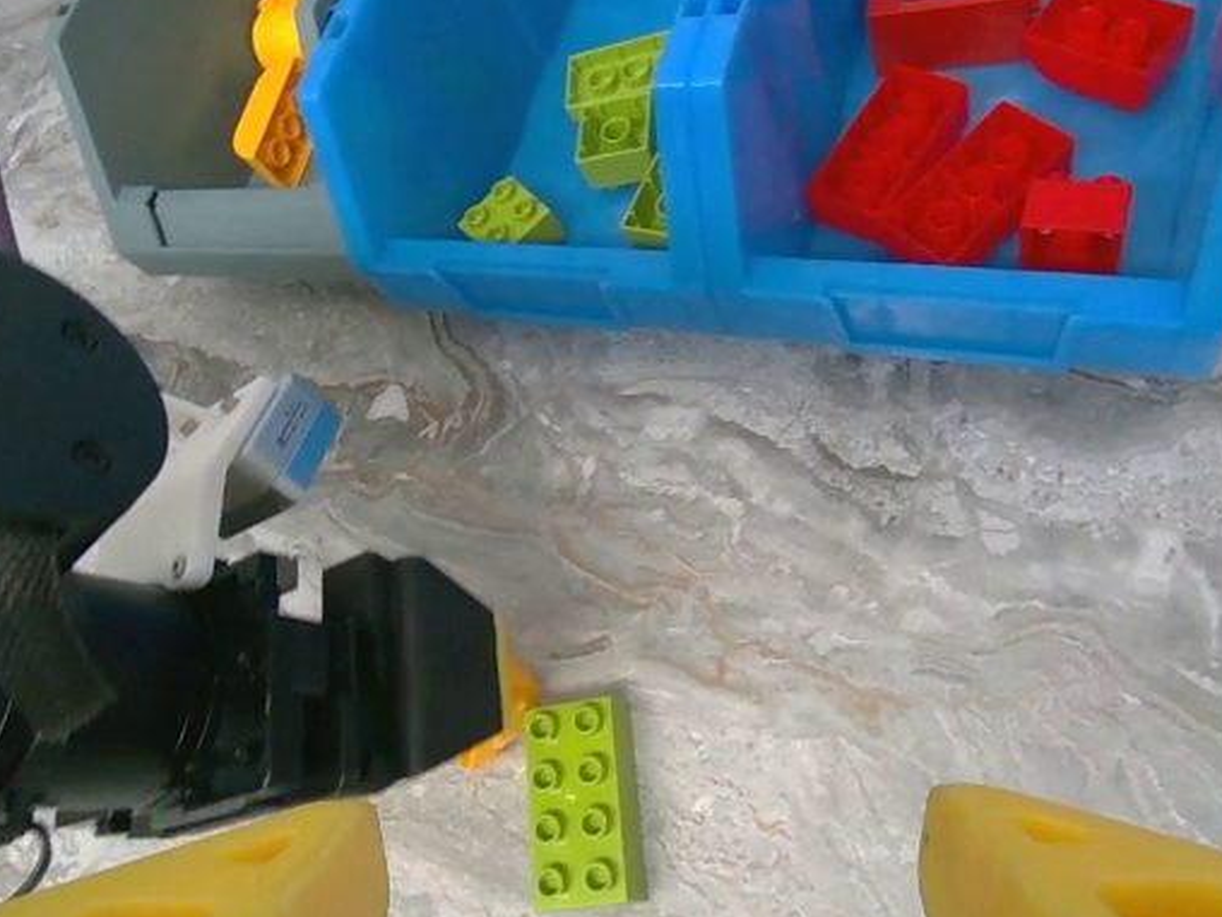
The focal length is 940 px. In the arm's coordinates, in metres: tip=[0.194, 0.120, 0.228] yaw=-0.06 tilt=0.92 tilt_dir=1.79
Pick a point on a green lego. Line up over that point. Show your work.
Green lego: pixel (585, 821)
Spot straight below the gripper: (895, 880)
Gap right in the image ≈ -0.091 m
Gap up in the image ≈ 0.019 m
Image right, in the arm's axes = (cos(yaw), sin(yaw)) = (cos(-0.06), sin(-0.06)) = (0.998, -0.060)
Image up, in the arm's axes = (-sin(yaw), cos(yaw)) = (0.060, 0.998)
Move = gap right · image right + gap up · image up = -0.091 · (0.998, -0.060) + 0.019 · (0.060, 0.998) = (-0.090, 0.024) m
Goal = tip + move = (0.194, 0.120) + (-0.090, 0.024) = (0.104, 0.144) m
Distance to move = √((-0.090)² + 0.024²) = 0.093 m
Lined up already (within 0.02 m)? 0.093 ≥ 0.02, so no
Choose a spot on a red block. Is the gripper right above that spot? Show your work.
Red block: pixel (1110, 44)
Spot straight below the gripper: (895, 880)
Gap right in the image ≈ 0.113 m
Gap up in the image ≈ 0.273 m
Image right, in the arm's axes = (cos(yaw), sin(yaw)) = (cos(-0.06), sin(-0.06)) = (0.998, -0.060)
Image up, in the arm's axes = (-sin(yaw), cos(yaw)) = (0.060, 0.998)
Move = gap right · image right + gap up · image up = 0.113 · (0.998, -0.060) + 0.273 · (0.060, 0.998) = (0.129, 0.266) m
Goal = tip + move = (0.194, 0.120) + (0.129, 0.266) = (0.323, 0.386) m
Distance to move = √(0.129² + 0.266²) = 0.296 m
Lined up (within 0.02 m)? 0.296 ≥ 0.02, so no
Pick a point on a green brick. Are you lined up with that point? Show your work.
Green brick: pixel (511, 215)
Spot straight below the gripper: (895, 880)
Gap right in the image ≈ -0.123 m
Gap up in the image ≈ 0.260 m
Image right, in the arm's axes = (cos(yaw), sin(yaw)) = (cos(-0.06), sin(-0.06)) = (0.998, -0.060)
Image up, in the arm's axes = (-sin(yaw), cos(yaw)) = (0.060, 0.998)
Move = gap right · image right + gap up · image up = -0.123 · (0.998, -0.060) + 0.260 · (0.060, 0.998) = (-0.107, 0.267) m
Goal = tip + move = (0.194, 0.120) + (-0.107, 0.267) = (0.087, 0.387) m
Distance to move = √((-0.107)² + 0.267²) = 0.288 m
Lined up (within 0.02 m)? 0.288 ≥ 0.02, so no
